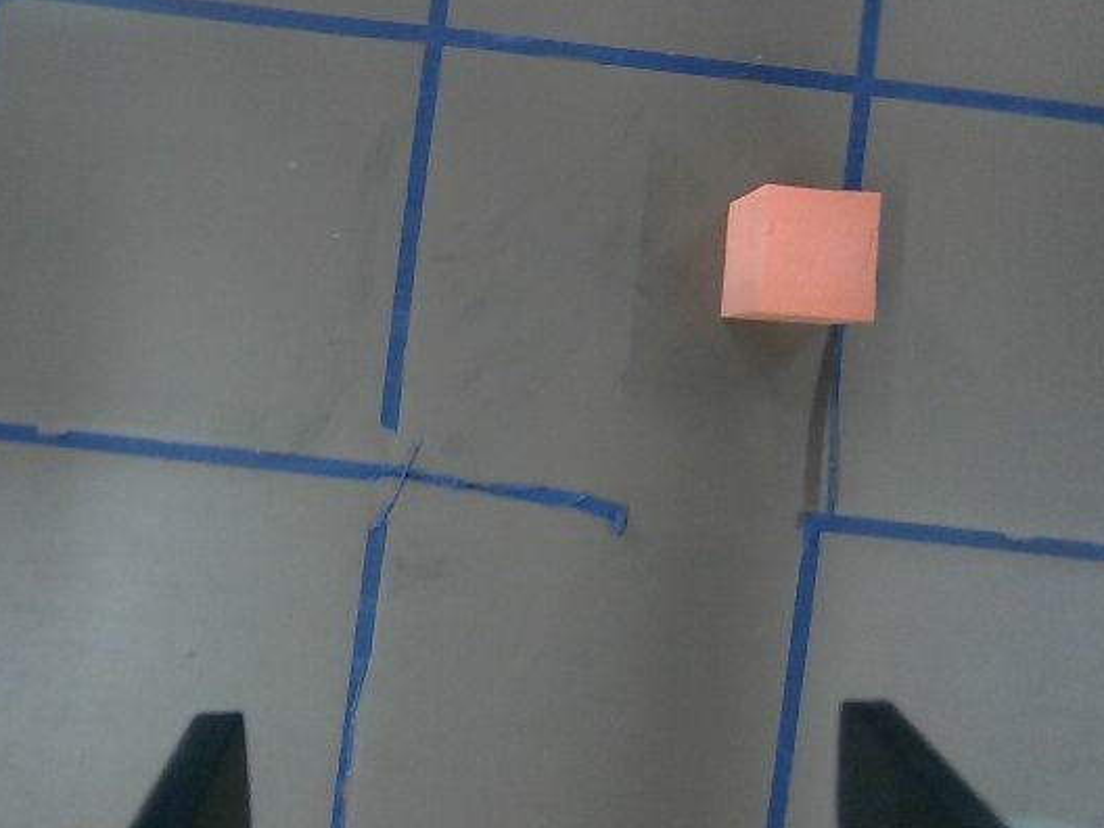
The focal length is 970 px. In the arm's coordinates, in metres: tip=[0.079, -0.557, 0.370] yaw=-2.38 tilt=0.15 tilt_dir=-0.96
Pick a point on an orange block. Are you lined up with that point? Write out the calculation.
Orange block: at (801, 245)
Where the gripper would land: (479, 513)
Gap right in the picture ≈ 0.158 m
Gap up in the picture ≈ 0.132 m
Picture right, in the arm's axes = (cos(yaw), sin(yaw)) = (cos(-2.38), sin(-2.38)) = (-0.724, -0.690)
Picture up, in the arm's axes = (-sin(yaw), cos(yaw)) = (0.690, -0.724)
Move = gap right · picture right + gap up · picture up = 0.158 · (-0.724, -0.690) + 0.132 · (0.690, -0.724) = (-0.023, -0.205) m
Target = tip + move = (0.079, -0.557) + (-0.023, -0.205) = (0.056, -0.762) m
Length of the move = √((-0.023)² + (-0.205)²) = 0.206 m
Lined up (within 0.02 m)? 0.206 ≥ 0.02, so no
